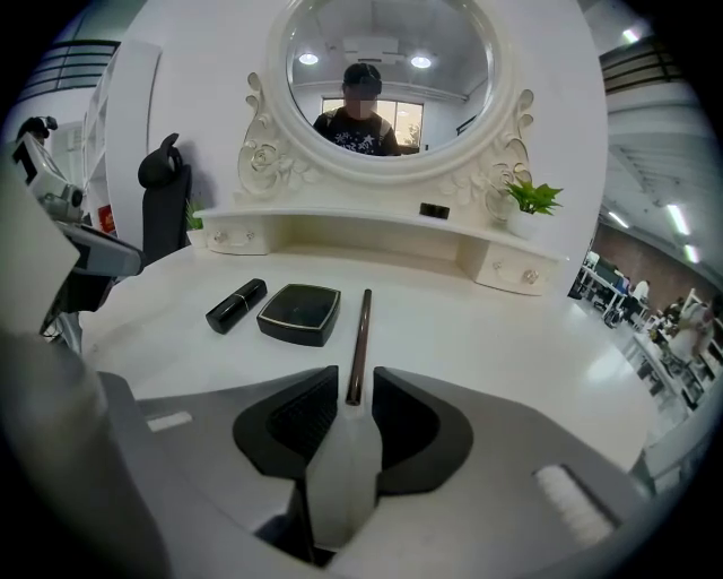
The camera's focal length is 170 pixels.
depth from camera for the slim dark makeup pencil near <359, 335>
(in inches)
5.8in
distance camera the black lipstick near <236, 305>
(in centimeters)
14.4cm
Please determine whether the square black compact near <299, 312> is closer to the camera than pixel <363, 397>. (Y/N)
N
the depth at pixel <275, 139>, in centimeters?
27.6cm
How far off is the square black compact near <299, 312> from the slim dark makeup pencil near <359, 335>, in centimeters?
5.6cm
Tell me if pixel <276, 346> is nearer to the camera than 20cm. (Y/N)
Y
